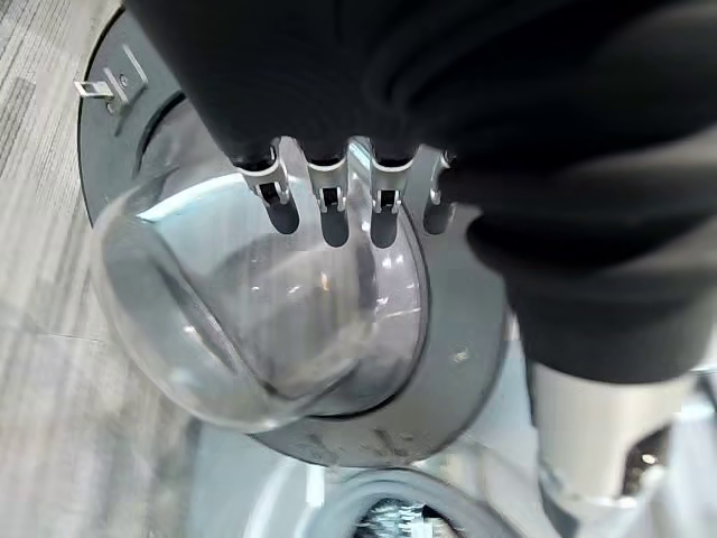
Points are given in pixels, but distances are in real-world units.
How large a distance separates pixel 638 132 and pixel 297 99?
0.059m

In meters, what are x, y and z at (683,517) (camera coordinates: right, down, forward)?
(0.221, 0.158, 0.241)

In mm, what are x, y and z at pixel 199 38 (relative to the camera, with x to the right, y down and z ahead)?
(-28, -43, 60)

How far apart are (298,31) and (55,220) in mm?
712

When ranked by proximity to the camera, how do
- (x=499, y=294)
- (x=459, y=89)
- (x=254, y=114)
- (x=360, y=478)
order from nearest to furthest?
(x=459, y=89), (x=254, y=114), (x=499, y=294), (x=360, y=478)

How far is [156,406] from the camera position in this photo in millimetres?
617

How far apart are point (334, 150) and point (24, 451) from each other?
2.078ft

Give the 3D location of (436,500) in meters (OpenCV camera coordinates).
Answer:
(0.070, 0.209, 0.350)

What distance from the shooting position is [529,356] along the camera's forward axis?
74mm

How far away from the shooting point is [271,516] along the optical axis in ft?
1.489

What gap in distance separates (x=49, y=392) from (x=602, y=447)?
67.8cm

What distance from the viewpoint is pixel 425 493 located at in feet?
1.182

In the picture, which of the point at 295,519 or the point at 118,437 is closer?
the point at 295,519

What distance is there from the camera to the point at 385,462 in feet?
1.197

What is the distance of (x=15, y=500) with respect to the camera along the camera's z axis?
0.450m

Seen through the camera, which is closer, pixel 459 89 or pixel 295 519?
pixel 459 89

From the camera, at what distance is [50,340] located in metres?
0.524

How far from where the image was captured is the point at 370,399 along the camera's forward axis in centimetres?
33.4

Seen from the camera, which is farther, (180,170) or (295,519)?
(295,519)

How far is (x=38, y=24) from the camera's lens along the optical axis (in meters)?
0.607

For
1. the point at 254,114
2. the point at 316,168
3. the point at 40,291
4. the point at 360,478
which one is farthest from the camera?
the point at 40,291

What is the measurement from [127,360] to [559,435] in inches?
27.35

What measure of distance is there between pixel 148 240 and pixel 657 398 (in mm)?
283
